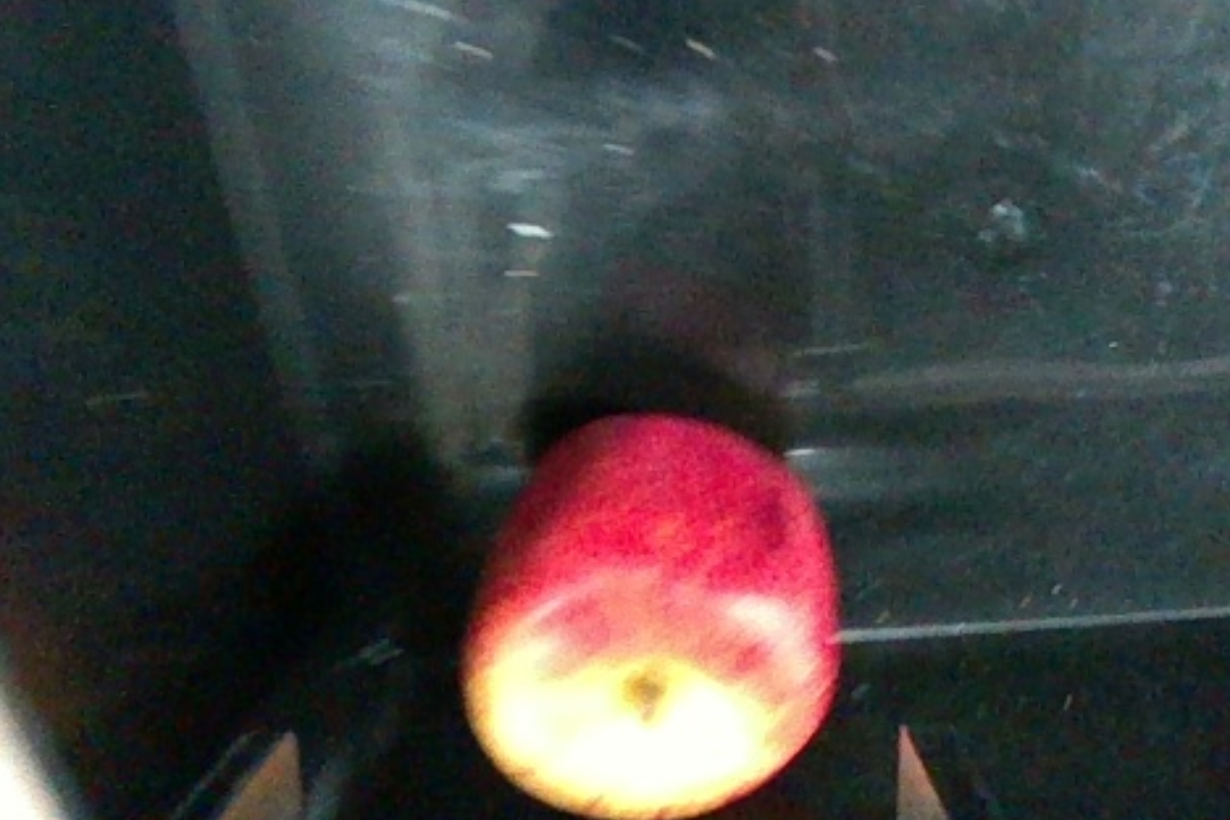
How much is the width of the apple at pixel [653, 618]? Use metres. About 0.069 metres
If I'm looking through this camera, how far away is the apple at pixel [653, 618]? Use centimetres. About 17.7 centimetres
